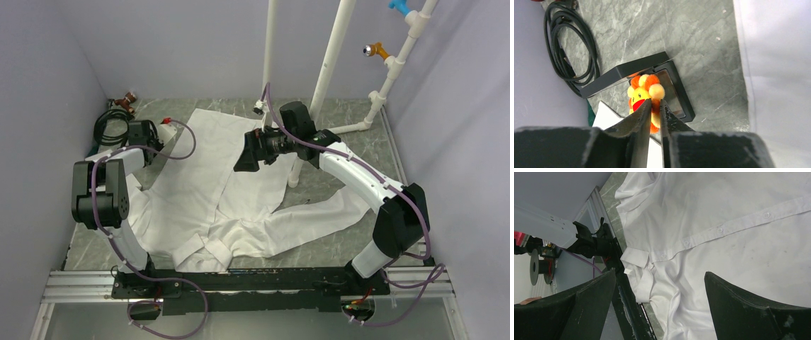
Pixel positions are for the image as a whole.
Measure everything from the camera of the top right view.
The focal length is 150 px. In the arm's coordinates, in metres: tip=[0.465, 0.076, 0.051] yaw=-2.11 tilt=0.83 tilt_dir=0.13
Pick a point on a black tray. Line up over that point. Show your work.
Black tray: pixel (619, 75)
Going straight down, the gripper lands at: (670, 95)
Offset right in the image ≈ -0.005 m
Offset up in the image ≈ 0.033 m
Image right, in the arm's axes = (cos(yaw), sin(yaw)) = (cos(-2.11), sin(-2.11)) = (-0.513, -0.858)
Image up, in the arm's axes = (-sin(yaw), cos(yaw)) = (0.858, -0.513)
Move = offset right × image right + offset up × image up = -0.005 × (-0.513, -0.858) + 0.033 × (0.858, -0.513) = (0.031, -0.013) m
New position = tip + move = (0.465, 0.076) + (0.031, -0.013) = (0.496, 0.063) m
Distance to move = √(0.031² + (-0.013)²) = 0.034 m
Already lined up (within 0.02 m)? 0.034 ≥ 0.02, so no
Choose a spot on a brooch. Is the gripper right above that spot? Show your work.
Brooch: pixel (642, 94)
Going straight down, the gripper lands at: (670, 95)
Offset right in the image ≈ -0.014 m
Offset up in the image ≈ 0.007 m
Image right, in the arm's axes = (cos(yaw), sin(yaw)) = (cos(-2.11), sin(-2.11)) = (-0.513, -0.858)
Image up, in the arm's axes = (-sin(yaw), cos(yaw)) = (0.858, -0.513)
Move = offset right × image right + offset up × image up = -0.014 × (-0.513, -0.858) + 0.007 × (0.858, -0.513) = (0.013, 0.008) m
New position = tip + move = (0.465, 0.076) + (0.013, 0.008) = (0.478, 0.084) m
Distance to move = √(0.013² + 0.008²) = 0.015 m
Lined up (within 0.02 m)? 0.015 < 0.02, so yes
